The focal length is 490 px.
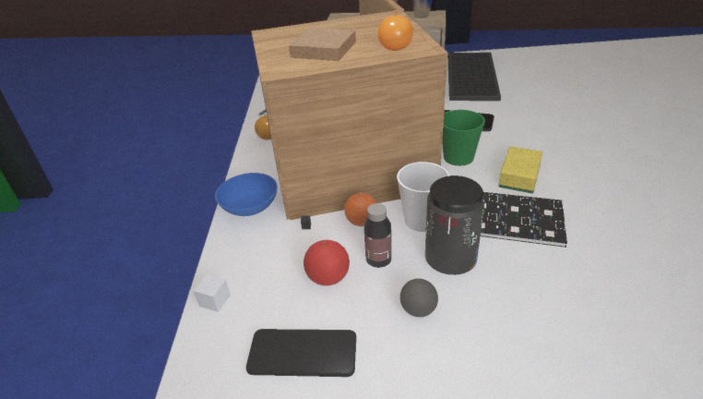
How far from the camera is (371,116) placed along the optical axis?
0.84 metres

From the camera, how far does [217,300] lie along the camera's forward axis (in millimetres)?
759

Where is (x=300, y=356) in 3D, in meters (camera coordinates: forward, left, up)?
(0.688, 0.072, -0.220)

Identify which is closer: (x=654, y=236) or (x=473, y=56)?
(x=654, y=236)

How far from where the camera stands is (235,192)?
99.6cm

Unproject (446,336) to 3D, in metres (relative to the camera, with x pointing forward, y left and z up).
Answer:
(0.710, -0.136, -0.197)

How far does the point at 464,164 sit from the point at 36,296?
1528 mm

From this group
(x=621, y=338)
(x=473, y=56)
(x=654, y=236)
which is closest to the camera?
(x=621, y=338)

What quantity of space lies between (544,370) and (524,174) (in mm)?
406

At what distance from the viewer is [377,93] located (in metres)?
0.82

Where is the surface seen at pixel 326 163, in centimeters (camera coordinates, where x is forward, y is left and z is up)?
(87.7, 4.6, 6.6)

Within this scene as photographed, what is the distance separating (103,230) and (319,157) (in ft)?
4.69

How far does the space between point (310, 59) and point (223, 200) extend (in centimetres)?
33.6

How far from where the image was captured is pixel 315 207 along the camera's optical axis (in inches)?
36.69

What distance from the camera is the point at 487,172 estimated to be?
1.02 meters

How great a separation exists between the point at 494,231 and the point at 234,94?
2.30m

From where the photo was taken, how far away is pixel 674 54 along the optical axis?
142.0 cm

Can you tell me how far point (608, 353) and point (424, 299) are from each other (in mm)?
254

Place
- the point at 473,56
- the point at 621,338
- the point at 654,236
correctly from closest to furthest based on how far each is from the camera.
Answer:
the point at 621,338, the point at 654,236, the point at 473,56

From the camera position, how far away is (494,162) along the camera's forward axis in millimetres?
1049

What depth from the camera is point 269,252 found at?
2.852 feet

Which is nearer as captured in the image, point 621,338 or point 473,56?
point 621,338
